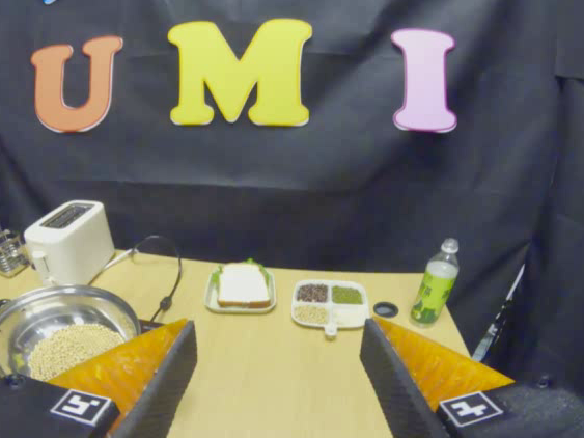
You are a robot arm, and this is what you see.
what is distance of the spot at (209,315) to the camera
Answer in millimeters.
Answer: 636
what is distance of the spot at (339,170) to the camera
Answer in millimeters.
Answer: 844
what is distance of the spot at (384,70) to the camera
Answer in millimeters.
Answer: 736
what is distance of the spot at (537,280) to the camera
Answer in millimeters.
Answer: 808
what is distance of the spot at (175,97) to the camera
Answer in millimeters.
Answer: 777
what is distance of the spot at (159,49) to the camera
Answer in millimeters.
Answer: 729
